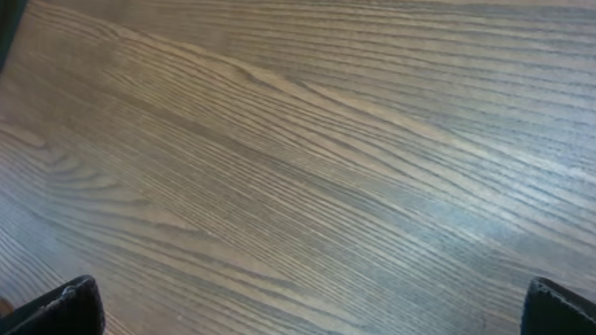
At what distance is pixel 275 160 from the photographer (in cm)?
39.1

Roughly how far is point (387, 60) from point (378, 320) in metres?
0.207

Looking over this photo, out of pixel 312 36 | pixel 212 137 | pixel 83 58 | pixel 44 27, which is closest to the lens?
pixel 312 36

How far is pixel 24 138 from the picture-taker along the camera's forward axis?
0.549 m

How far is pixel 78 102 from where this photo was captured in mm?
514

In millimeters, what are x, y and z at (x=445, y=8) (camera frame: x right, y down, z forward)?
(120, -129, 341)

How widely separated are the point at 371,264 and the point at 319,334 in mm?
71

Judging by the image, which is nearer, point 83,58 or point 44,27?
point 83,58

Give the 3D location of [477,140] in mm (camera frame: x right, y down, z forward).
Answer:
(134, -21, 319)

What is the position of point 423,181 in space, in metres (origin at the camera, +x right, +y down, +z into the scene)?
(0.097, 0.011, 0.333)

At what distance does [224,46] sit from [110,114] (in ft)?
0.526

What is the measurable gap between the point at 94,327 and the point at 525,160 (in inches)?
11.63

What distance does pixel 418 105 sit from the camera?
341 millimetres

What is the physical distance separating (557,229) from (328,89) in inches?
8.05

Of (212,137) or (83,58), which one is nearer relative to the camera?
(212,137)

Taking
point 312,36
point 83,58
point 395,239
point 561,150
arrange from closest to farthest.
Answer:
point 561,150 → point 395,239 → point 312,36 → point 83,58

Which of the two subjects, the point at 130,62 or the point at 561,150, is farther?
the point at 130,62

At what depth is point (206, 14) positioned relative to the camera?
0.446m

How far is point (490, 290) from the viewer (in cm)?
30.5

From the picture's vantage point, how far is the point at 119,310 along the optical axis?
447 mm

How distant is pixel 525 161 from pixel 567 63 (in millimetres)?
76

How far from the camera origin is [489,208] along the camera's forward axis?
0.311 meters

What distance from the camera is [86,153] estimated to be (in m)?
0.496
